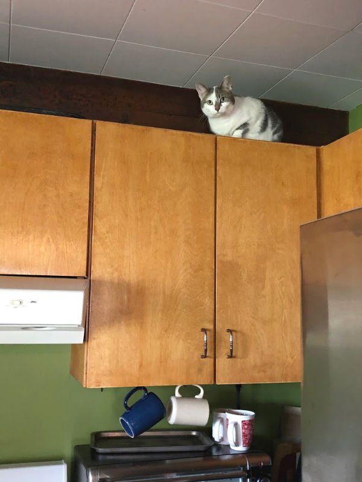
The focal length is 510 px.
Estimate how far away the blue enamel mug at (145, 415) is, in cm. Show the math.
Endpoints: (120, 425), (158, 396)
Physical size ≈ 15.3 cm
Size in pixels = √((158 − 120)² + (425 − 396)²) = 48 px
Distance = focal length × physical size / size in pixels = 510 × 15.3 / 48 = 162.6 cm
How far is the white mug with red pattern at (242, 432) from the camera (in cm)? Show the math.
Endpoints: (240, 409), (240, 451)
Physical size ≈ 13.8 cm
Size in pixels = 451 − 409 = 42 px
Distance = focal length × physical size / size in pixels = 510 × 13.8 / 42 = 167.6 cm
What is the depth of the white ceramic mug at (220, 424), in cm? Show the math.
Endpoints: (218, 409), (220, 444)
Physical size ≈ 12.1 cm
Size in pixels = √((220 − 218)² + (444 − 409)²) = 35 px
Distance = focal length × physical size / size in pixels = 510 × 12.1 / 35 = 176.3 cm
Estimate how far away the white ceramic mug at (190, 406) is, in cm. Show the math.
Endpoints: (167, 407), (209, 407)
Physical size ≈ 14.2 cm
Size in pixels = 209 − 167 = 42 px
Distance = focal length × physical size / size in pixels = 510 × 14.2 / 42 = 172.4 cm
